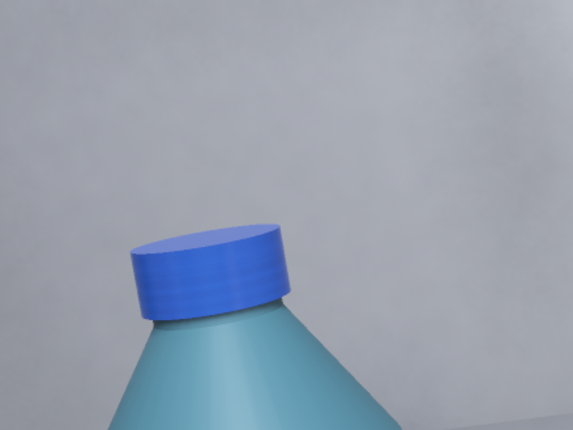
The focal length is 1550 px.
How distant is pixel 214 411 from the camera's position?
0.947 ft

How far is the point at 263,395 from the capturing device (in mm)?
290

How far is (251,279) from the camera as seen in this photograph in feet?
0.971

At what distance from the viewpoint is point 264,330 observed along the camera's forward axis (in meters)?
0.298

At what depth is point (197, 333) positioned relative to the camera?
296 mm

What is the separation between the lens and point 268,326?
11.77 inches
